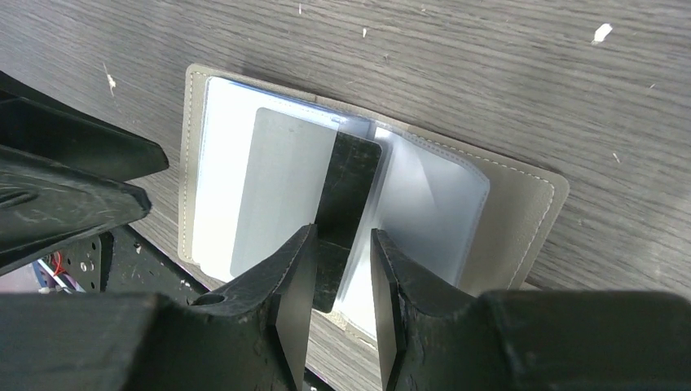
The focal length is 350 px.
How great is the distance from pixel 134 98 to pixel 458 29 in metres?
0.21

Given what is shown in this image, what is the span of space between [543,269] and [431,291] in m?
0.07

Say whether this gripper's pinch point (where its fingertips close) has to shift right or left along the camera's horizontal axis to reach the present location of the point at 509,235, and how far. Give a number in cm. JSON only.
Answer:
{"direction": "right", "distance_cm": 6.2}

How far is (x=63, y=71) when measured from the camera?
10.71 inches

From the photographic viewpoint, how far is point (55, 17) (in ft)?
0.86

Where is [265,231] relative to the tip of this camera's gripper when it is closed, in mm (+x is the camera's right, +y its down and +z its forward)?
(-35, -1, 12)

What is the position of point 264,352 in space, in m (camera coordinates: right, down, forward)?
(-0.015, 0.028, 0.063)

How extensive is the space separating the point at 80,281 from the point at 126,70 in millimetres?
196

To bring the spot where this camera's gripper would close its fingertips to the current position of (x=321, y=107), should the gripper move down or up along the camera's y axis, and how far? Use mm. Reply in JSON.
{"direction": "up", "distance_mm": 53}

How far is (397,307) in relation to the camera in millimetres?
73

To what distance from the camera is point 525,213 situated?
124 mm

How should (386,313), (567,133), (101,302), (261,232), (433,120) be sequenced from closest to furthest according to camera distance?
1. (101,302)
2. (386,313)
3. (567,133)
4. (433,120)
5. (261,232)

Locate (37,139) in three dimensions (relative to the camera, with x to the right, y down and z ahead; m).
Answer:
(-0.137, -0.025, 0.154)

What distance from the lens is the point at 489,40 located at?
0.392 feet

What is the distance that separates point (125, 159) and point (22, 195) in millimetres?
47

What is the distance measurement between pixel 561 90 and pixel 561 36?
0.054 ft

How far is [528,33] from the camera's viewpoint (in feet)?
0.37

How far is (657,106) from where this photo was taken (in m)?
0.10

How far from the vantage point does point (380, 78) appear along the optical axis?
142 mm

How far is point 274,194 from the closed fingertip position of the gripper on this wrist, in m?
0.04

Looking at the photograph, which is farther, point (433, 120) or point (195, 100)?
point (195, 100)

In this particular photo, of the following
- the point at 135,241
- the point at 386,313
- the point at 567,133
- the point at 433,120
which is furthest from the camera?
the point at 135,241

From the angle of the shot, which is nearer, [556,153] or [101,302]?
[101,302]

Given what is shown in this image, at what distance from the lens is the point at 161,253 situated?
0.25 meters

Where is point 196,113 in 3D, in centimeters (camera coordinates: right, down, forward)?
(-7.3, -4.0, 16.9)

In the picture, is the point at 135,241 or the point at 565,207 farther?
the point at 135,241

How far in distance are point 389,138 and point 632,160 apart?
7.7cm
